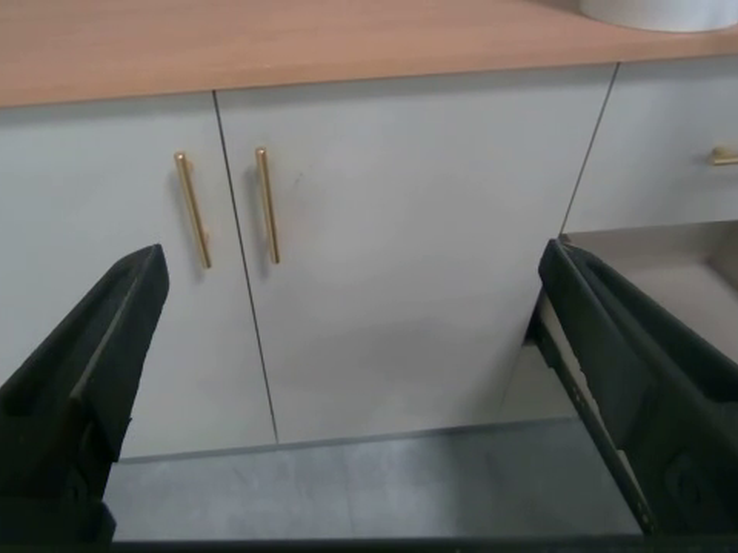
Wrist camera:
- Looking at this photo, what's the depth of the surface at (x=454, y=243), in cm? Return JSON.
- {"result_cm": 63.8}
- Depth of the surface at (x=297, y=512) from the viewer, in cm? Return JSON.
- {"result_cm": 89.3}
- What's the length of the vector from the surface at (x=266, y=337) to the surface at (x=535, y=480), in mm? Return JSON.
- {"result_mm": 611}
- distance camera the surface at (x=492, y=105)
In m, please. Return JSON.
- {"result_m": 0.521}
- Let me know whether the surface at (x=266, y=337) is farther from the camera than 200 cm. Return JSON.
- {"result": false}
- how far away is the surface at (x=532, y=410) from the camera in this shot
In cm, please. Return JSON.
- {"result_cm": 94.5}
